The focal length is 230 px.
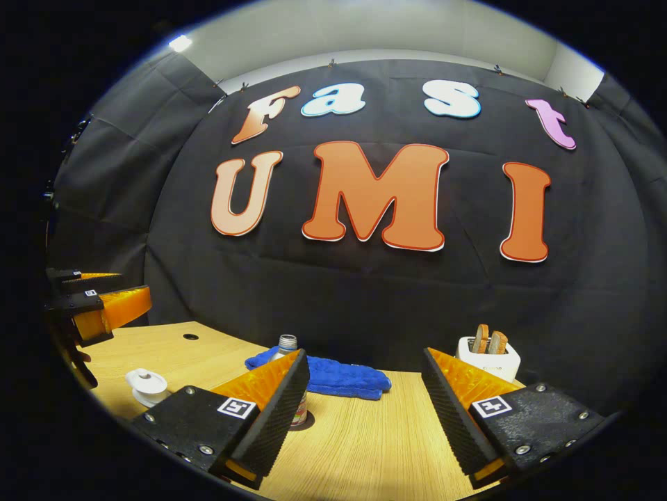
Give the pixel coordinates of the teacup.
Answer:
(147, 386)

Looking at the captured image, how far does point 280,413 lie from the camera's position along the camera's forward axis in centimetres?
7.4

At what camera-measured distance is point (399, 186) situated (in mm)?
527

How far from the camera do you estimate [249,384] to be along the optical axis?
8.9 cm

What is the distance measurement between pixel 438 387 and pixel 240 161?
0.818 meters

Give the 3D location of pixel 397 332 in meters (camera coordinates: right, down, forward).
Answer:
(0.156, 0.235, 0.516)

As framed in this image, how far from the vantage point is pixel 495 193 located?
0.461 metres

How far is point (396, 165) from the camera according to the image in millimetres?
538

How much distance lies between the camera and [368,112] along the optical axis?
581mm

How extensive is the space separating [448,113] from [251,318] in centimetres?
94.2

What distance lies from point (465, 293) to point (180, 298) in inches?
36.21

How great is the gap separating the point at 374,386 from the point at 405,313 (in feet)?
0.710

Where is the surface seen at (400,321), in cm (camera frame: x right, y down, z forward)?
(16.3, 19.9, 51.4)

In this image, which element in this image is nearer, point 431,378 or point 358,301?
point 431,378

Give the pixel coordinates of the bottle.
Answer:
(287,344)

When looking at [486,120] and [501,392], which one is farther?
[486,120]

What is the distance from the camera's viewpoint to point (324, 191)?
0.574 metres

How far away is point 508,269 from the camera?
43.6 centimetres
